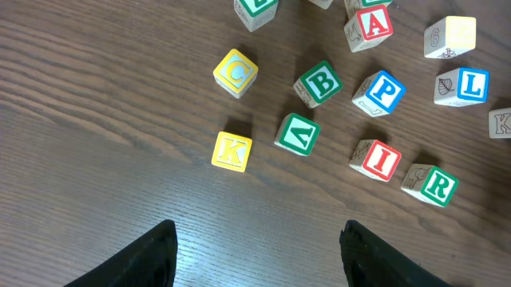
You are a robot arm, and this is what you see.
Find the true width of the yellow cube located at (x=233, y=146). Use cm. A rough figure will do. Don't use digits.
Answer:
Three centimetres.
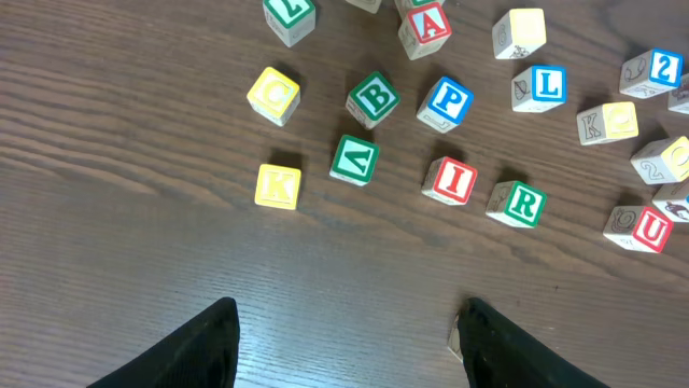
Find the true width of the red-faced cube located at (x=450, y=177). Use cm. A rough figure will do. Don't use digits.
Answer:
Four centimetres.
